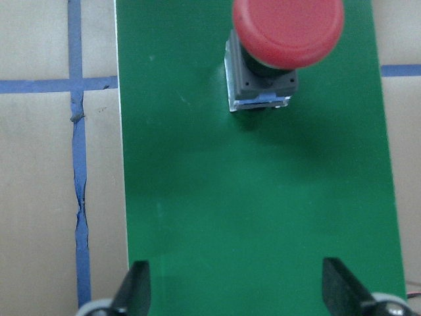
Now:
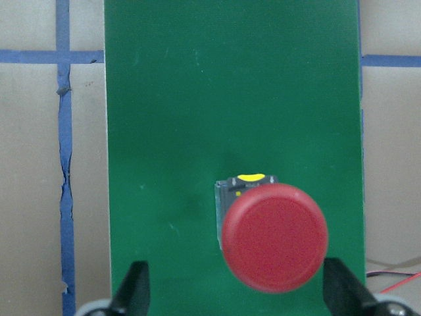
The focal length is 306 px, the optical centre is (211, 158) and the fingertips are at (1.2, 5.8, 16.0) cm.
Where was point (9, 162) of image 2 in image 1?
[24, 192]
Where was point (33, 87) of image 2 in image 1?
[47, 115]
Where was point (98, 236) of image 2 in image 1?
[115, 266]
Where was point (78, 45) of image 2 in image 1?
[91, 72]
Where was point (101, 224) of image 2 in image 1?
[118, 253]
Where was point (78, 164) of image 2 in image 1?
[93, 191]
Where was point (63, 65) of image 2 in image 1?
[76, 92]
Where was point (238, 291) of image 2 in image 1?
out of view
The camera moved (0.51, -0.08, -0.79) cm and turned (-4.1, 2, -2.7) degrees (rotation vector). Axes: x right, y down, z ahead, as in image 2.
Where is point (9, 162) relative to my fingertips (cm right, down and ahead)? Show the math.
In image 1: (24, 192)
Lens distortion: small
Corrected for the turn = (24, 192) rotated by (4.1, -2, 2.7) degrees = (9, 161)
Disparity in y = 161 − 162 = -1 px, too small to triangulate
Estimated depth ≈ 23.4 cm
Right of the camera = (x − centre x) × depth ÷ focal length = (9 − 211) × 23.4 ÷ 306 = -15.4 cm
Down from the camera = (y − centre y) × depth ÷ focal length = (162 − 158) × 23.4 ÷ 306 = 0.3 cm
Offset = (right, down, depth) − fingertips = (-15.4, 0.3, 23.4) − (1.2, 5.8, 16.0) = (-16.6, -5.5, 7.4) cm
Between the fingers? no
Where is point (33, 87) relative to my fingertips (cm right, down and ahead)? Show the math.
In image 1: (47, 115)
Lens distortion: small
Corrected for the turn = (47, 115) rotated by (4.1, -2, 2.7) degrees = (33, 83)
Disparity in y = 83 − 87 = -4 px, too small to triangulate
Estimated depth ≈ 23.6 cm
Right of the camera = (x − centre x) × depth ÷ focal length = (33 − 211) × 23.6 ÷ 306 = -13.7 cm
Down from the camera = (y − centre y) × depth ÷ focal length = (87 − 158) × 23.6 ÷ 306 = -5.5 cm
Offset = (right, down, depth) − fingertips = (-13.7, -5.5, 23.6) − (1.2, 5.8, 16.0) = (-14.9, -11.3, 7.6) cm
Between the fingers? no
